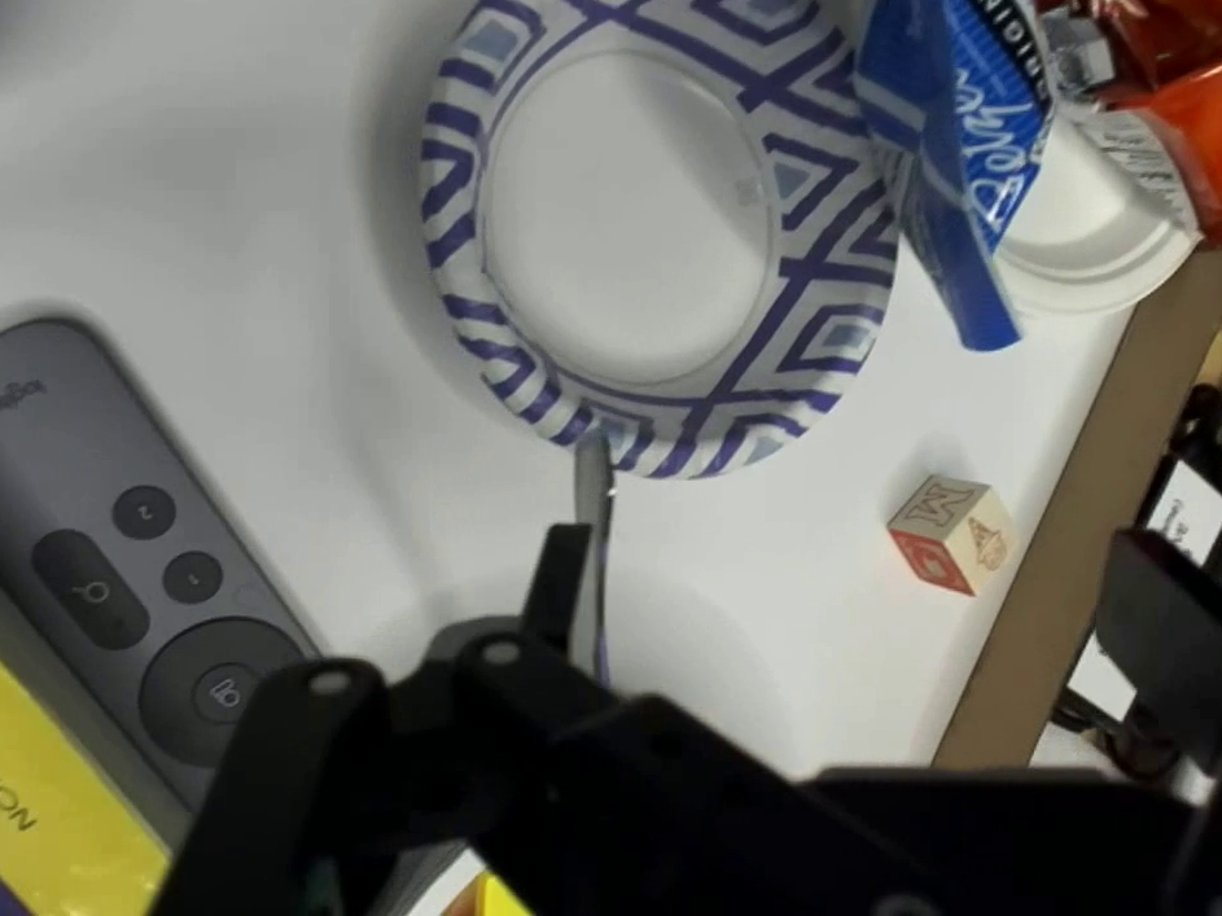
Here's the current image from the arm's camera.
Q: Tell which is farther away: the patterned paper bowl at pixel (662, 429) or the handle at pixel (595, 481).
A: It would be the patterned paper bowl.
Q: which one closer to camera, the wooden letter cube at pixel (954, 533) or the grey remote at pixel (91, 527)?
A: That would be the grey remote.
